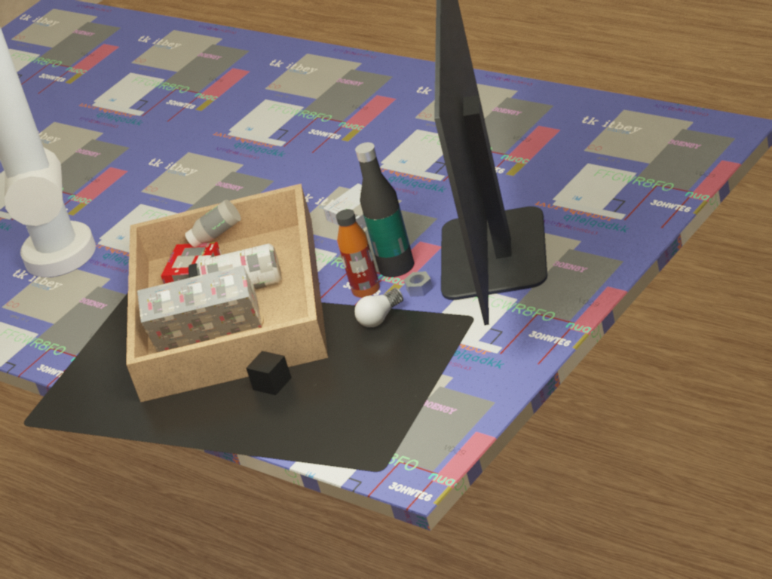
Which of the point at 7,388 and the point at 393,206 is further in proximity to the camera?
the point at 7,388

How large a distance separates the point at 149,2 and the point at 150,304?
3197mm

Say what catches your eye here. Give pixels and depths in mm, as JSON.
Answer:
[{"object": "box", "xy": [199, 308], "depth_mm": 3058}, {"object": "bulb", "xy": [377, 307], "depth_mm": 3047}]

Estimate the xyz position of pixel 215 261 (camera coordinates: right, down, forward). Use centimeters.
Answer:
(-27.8, -4.6, 319.6)

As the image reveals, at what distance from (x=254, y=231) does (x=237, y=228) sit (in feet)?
0.094

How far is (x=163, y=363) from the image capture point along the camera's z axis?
3.015 m

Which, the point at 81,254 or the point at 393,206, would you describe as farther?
the point at 81,254

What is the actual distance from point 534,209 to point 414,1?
261.1cm

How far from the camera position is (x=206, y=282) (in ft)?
10.106

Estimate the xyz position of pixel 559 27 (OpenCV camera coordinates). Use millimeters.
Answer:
(477, -722, 5412)

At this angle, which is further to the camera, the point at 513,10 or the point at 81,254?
the point at 513,10

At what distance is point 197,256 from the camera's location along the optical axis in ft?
10.799

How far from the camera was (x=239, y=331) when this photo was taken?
123.25 inches

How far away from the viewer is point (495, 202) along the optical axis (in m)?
3.071

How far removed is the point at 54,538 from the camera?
412.0 centimetres

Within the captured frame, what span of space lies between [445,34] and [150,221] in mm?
688

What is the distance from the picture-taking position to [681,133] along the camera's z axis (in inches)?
131.12

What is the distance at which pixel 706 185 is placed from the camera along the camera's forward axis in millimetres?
3189
